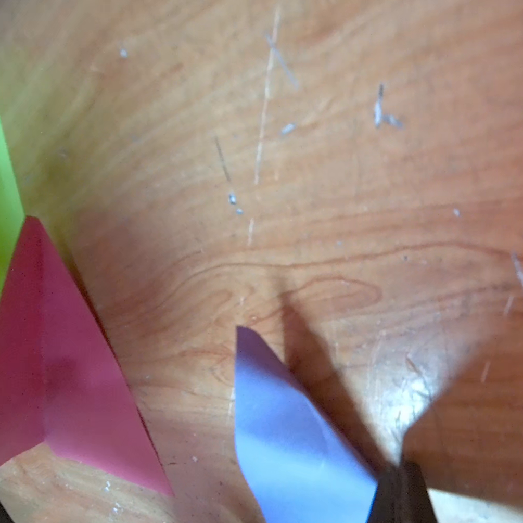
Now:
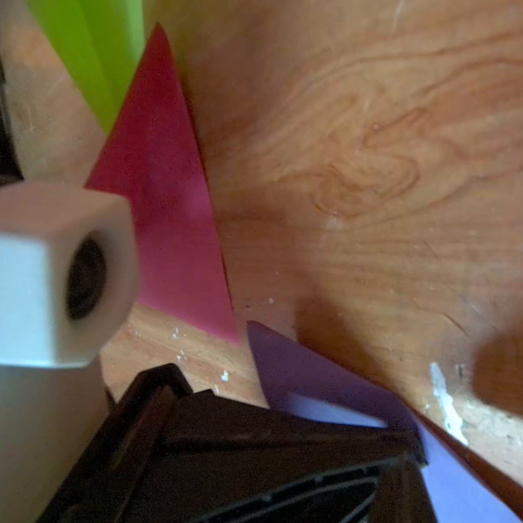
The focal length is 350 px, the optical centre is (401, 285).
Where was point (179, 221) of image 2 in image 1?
[91, 383]
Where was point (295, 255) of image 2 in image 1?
[208, 419]
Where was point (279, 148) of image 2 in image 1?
[173, 327]
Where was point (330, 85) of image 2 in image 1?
[206, 281]
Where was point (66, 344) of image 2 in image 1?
moved
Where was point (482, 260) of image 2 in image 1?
[367, 432]
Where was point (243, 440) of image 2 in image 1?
moved
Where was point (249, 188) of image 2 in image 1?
[153, 359]
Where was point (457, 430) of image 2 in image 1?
out of view
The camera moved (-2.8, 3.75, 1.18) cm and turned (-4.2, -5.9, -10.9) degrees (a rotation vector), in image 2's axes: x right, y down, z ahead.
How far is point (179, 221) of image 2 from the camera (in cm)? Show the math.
Same point in image 1: (91, 383)
Lens distortion: small, but non-square pixels can throw off triangulation
Estimated depth ~ 19.5 cm
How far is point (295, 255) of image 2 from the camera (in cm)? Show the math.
Same point in image 1: (208, 419)
Lens distortion: small, but non-square pixels can throw off triangulation
Estimated depth ~ 14.2 cm
